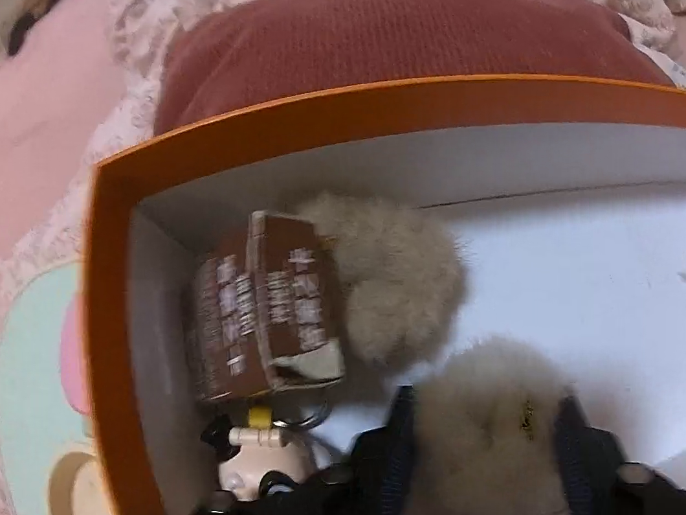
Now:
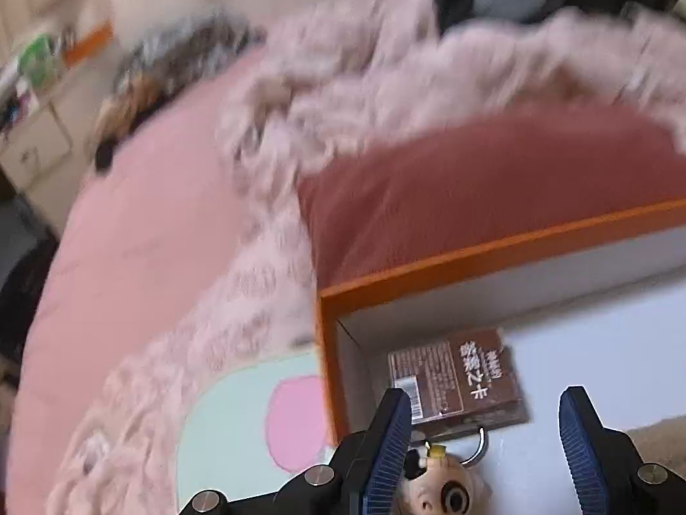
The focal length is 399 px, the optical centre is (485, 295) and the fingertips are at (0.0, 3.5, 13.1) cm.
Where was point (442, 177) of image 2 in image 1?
[311, 15]
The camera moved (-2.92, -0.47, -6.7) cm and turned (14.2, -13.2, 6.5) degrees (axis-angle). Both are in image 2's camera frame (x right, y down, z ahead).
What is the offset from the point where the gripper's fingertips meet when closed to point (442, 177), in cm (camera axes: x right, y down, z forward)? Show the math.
Match in image 1: (311, 15)
Lens distortion: too large to triangulate
Estimated depth: about 24.8 cm
Right of the camera: about -2.7 cm
Down from the camera: about -7.6 cm
Offset = (right, down, depth) - fingertips = (-2.7, -7.6, 24.8) - (0.0, 3.5, 13.1) = (-2.7, -11.1, 11.7) cm
Between the fingers? no
